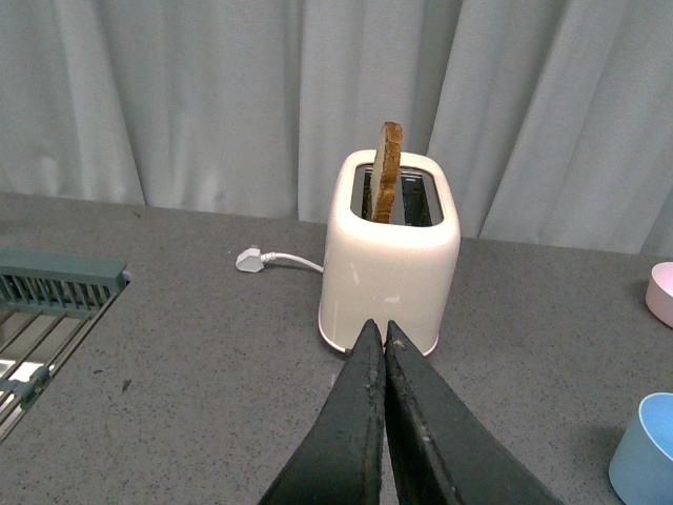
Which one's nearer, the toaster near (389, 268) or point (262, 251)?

toaster near (389, 268)

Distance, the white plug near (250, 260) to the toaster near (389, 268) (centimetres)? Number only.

26.0

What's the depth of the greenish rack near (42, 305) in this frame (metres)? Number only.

0.591

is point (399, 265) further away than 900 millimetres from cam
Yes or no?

No

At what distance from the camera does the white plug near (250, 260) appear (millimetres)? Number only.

581

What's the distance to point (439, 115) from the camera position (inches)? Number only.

23.0

